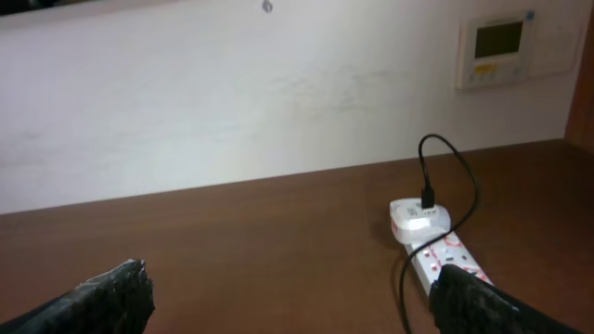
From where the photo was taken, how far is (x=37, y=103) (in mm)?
592

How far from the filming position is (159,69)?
1.863 feet

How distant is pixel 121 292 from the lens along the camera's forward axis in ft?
0.26

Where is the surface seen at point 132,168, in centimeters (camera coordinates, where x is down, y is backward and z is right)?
(0.5, -65.7, -35.5)

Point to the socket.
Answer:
(445, 258)

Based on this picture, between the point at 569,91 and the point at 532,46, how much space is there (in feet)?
0.47

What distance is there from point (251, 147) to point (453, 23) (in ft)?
1.47

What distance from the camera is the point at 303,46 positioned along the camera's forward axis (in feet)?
1.82

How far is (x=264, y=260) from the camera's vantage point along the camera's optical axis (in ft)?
1.44

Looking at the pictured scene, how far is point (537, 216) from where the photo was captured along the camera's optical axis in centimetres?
43.7

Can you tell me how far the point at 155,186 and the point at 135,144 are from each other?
10.4 cm

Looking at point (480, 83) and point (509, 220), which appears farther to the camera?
point (480, 83)

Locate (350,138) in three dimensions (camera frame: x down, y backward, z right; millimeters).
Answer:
(-57, -634, 118)

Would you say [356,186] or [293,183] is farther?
[293,183]

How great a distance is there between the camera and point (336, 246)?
1.455 feet

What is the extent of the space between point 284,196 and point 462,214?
12.12 inches

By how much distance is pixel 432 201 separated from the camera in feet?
1.27

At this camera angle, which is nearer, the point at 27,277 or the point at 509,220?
the point at 509,220
